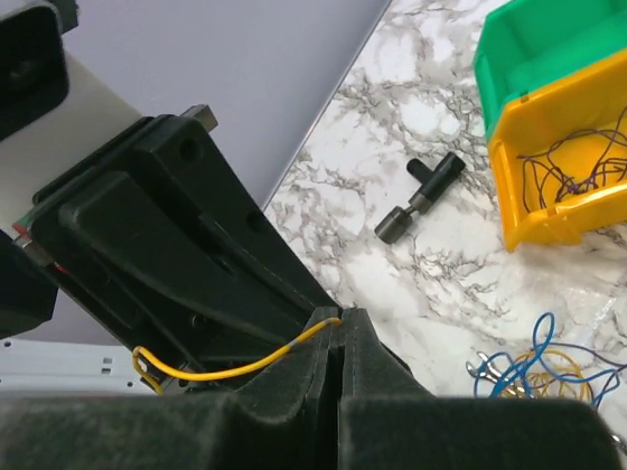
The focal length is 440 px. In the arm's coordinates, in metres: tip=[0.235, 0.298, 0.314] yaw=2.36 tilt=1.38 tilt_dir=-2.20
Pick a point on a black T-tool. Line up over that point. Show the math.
Black T-tool: pixel (437, 180)
Going straight down, the gripper lands at: (578, 404)
Offset right in the image ≈ -0.091 m
Offset up in the image ≈ 0.249 m
Image right, in the arm's axes = (cos(yaw), sin(yaw)) = (cos(2.36), sin(2.36)) = (-0.710, 0.704)
Image up, in the arm's axes = (-sin(yaw), cos(yaw)) = (-0.704, -0.710)
Move = offset right * image right + offset up * image up = -0.091 * (-0.710, 0.704) + 0.249 * (-0.704, -0.710) = (-0.111, -0.241) m
Target = tip + move = (0.235, 0.298) + (-0.111, -0.241) = (0.124, 0.057) m
Distance to move = sqrt((-0.111)^2 + (-0.241)^2) = 0.265 m
Lined up before moving (within 0.02 m)? 0.265 >= 0.02, so no
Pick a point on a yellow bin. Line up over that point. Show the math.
Yellow bin: pixel (590, 99)
Going straight down, the gripper lands at: (578, 404)
Offset right in the image ≈ 0.078 m
Offset up in the image ≈ 0.242 m
Image right, in the arm's axes = (cos(yaw), sin(yaw)) = (cos(2.36), sin(2.36)) = (-0.710, 0.704)
Image up, in the arm's axes = (-sin(yaw), cos(yaw)) = (-0.704, -0.710)
Move = offset right * image right + offset up * image up = 0.078 * (-0.710, 0.704) + 0.242 * (-0.704, -0.710) = (-0.226, -0.117) m
Target = tip + move = (0.235, 0.298) + (-0.226, -0.117) = (0.009, 0.181) m
Distance to move = sqrt((-0.226)^2 + (-0.117)^2) = 0.254 m
Lined up before moving (within 0.02 m)? 0.254 >= 0.02, so no
